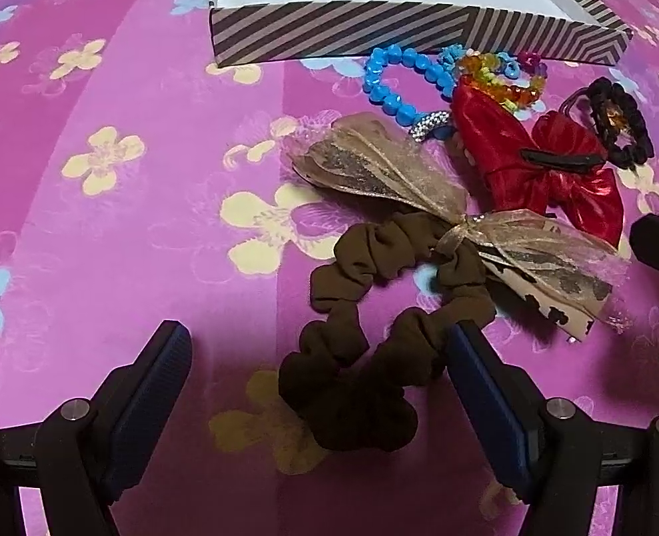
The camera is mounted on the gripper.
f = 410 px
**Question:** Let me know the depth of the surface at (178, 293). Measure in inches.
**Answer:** Roughly 5.5 inches from the viewpoint.

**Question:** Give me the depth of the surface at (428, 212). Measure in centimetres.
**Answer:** Approximately 13.0 centimetres.

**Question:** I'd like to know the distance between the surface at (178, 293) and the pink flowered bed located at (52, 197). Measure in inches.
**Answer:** Close to 3.1 inches.

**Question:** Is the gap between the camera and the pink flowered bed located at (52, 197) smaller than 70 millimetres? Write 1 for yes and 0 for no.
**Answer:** 0

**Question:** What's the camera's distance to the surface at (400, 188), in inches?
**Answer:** Roughly 5.1 inches.

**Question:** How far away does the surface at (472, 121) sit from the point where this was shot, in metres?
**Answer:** I'd say 0.159 metres.

